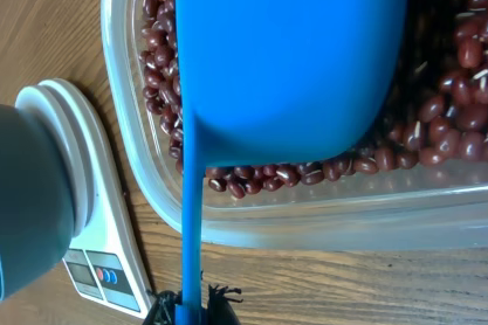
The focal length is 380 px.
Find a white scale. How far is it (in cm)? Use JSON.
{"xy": [103, 262], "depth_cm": 33.8}
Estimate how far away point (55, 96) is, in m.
0.312
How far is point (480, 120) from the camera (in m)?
0.091
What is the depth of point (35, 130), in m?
0.291
